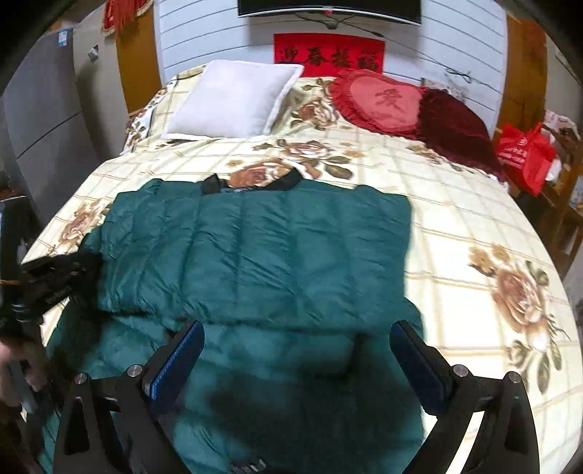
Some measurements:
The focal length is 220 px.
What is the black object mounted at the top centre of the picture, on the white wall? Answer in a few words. A flat screen, likely a TV
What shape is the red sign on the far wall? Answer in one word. Rectangular
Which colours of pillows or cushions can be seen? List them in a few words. White, red and dark red
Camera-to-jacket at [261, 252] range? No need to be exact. It's 20cm away.
